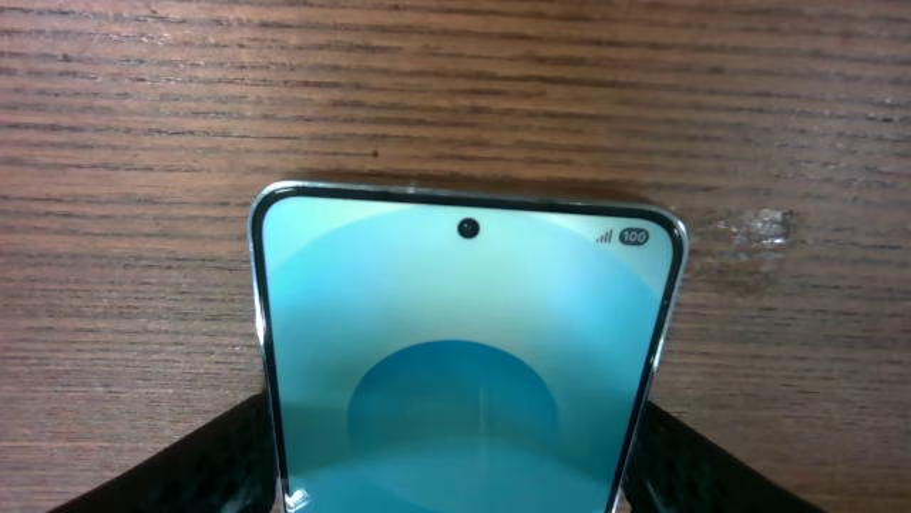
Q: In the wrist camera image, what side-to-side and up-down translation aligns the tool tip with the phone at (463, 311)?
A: 0.2 centimetres to the right, 3.1 centimetres up
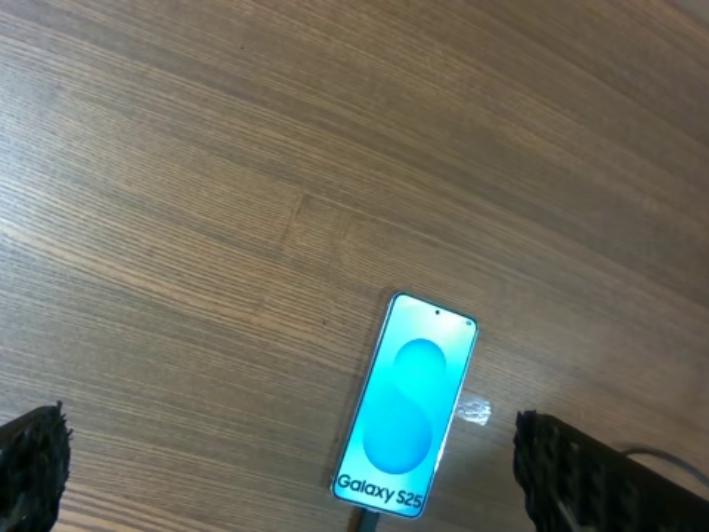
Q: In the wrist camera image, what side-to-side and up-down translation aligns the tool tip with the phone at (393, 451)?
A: 6.4 centimetres to the right, 18.5 centimetres down
